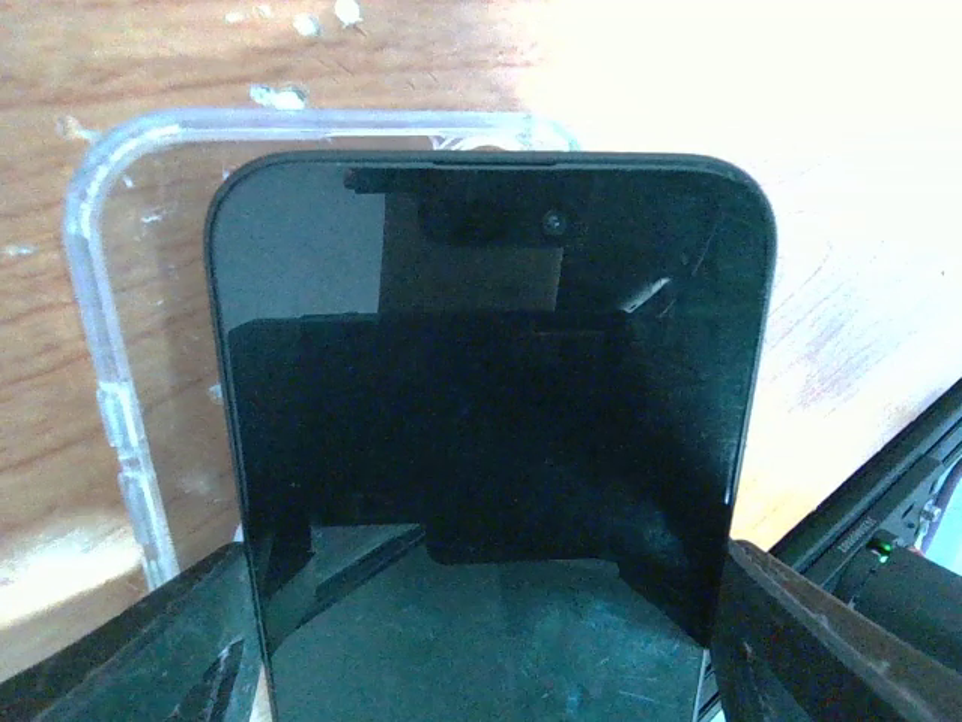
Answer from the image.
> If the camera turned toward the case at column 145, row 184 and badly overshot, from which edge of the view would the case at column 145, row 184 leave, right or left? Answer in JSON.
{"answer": "right"}
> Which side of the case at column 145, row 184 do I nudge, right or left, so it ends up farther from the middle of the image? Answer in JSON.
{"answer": "right"}
